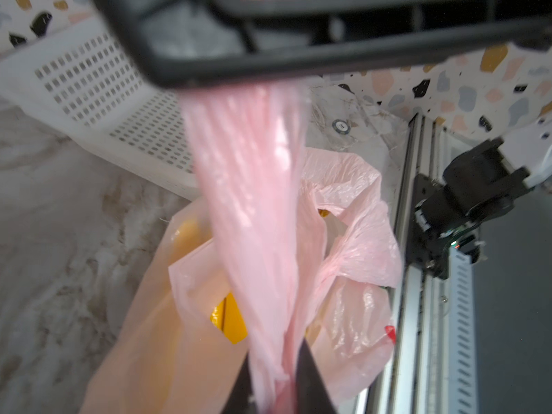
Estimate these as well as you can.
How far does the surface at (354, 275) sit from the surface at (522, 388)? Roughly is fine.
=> Around 35 cm, point to point.
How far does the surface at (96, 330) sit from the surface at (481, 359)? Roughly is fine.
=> Around 49 cm, point to point.
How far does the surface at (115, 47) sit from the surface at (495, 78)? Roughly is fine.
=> Around 72 cm, point to point.
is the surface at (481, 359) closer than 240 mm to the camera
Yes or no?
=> no
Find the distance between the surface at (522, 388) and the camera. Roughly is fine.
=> Maybe 31 cm.
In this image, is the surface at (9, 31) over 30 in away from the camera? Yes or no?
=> no
